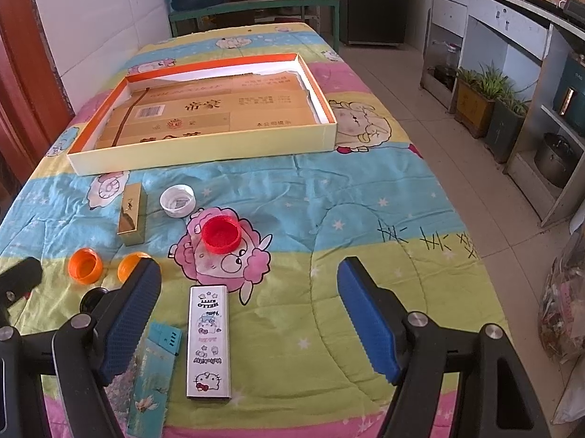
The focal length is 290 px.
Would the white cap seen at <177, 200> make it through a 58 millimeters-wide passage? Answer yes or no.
yes
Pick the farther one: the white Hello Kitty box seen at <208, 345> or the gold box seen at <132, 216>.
the gold box
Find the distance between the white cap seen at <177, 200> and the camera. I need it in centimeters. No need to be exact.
~26 centimeters
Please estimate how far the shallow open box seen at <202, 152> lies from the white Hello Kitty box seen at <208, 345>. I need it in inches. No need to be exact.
~7 inches
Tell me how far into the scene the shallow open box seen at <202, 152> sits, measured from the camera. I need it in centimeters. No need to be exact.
~29 centimeters
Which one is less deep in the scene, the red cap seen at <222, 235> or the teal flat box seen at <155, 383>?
the teal flat box
